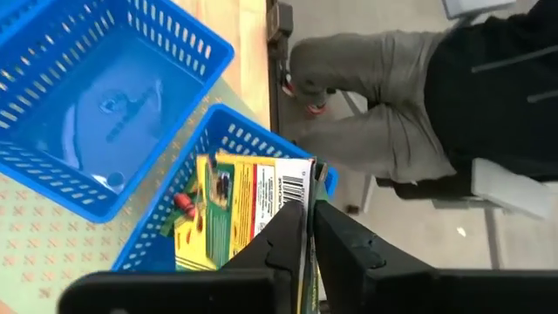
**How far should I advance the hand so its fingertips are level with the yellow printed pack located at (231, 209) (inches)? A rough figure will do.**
1

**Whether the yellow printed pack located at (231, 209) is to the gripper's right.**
No.

